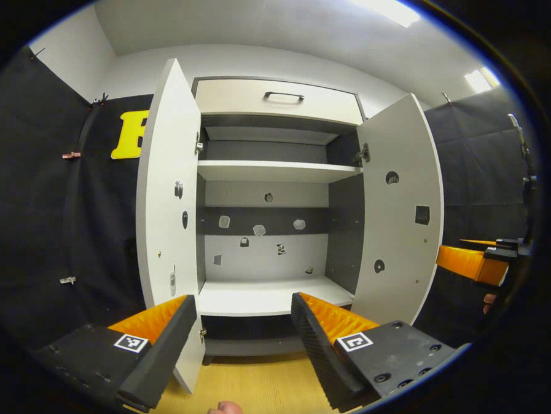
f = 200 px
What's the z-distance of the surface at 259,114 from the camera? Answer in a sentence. From where the picture was taken, the surface at 259,114 is about 42.6 cm away.
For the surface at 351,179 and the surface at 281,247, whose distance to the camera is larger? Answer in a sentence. Of the surface at 351,179 and the surface at 281,247, the more remote from the camera is the surface at 281,247.
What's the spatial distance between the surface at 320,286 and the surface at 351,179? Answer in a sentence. The surface at 320,286 and the surface at 351,179 are 37.9 cm apart.
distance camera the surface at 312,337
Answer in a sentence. As far as I can tell, the surface at 312,337 is 9.0 cm from the camera.
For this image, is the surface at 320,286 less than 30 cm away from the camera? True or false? False.
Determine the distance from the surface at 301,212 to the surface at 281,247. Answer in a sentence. Between the surface at 301,212 and the surface at 281,247, the distance is 15.8 cm.
